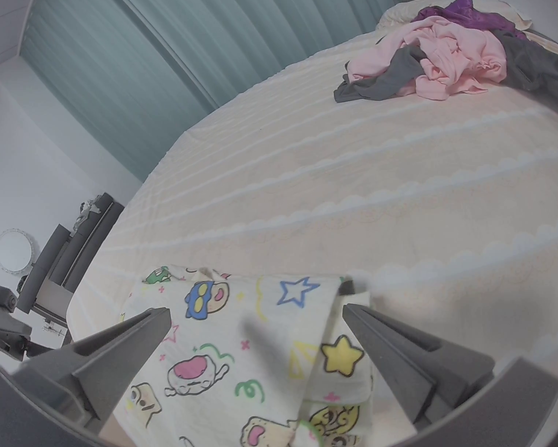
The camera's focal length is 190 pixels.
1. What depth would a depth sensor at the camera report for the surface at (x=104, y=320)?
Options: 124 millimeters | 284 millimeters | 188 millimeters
284 millimeters
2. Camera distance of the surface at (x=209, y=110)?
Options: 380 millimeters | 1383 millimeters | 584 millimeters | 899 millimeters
1383 millimeters
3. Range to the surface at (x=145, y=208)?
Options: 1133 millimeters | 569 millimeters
569 millimeters
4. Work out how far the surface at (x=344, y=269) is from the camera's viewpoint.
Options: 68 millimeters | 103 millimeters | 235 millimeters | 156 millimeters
156 millimeters
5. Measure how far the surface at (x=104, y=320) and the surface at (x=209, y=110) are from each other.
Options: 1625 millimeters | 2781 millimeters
1625 millimeters
